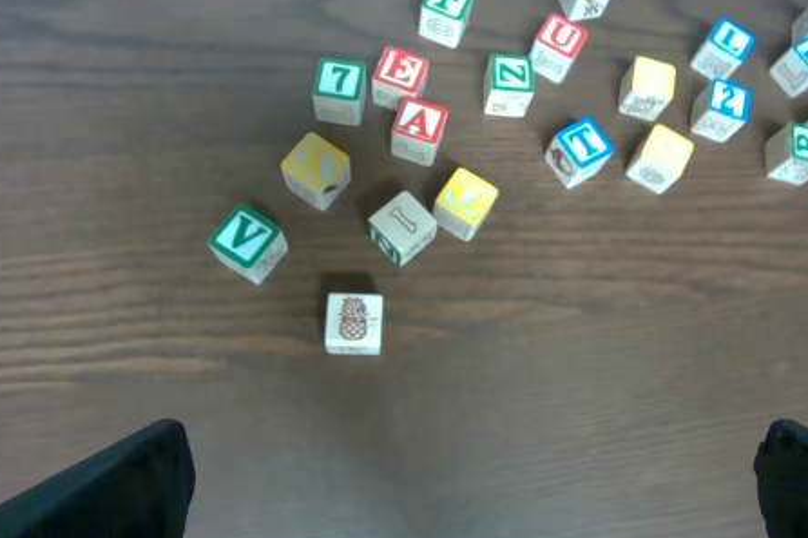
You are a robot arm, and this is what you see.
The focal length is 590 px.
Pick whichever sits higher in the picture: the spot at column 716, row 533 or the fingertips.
The fingertips.
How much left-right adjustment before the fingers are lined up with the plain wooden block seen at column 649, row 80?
Right: 126 millimeters.
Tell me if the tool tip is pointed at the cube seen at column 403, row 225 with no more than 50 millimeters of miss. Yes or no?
No.
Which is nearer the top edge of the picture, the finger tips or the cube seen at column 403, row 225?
The cube seen at column 403, row 225.
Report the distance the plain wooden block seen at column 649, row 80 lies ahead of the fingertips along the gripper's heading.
353 millimeters.
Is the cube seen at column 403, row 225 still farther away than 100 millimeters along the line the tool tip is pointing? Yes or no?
Yes.
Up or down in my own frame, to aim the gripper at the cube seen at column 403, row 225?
Down.
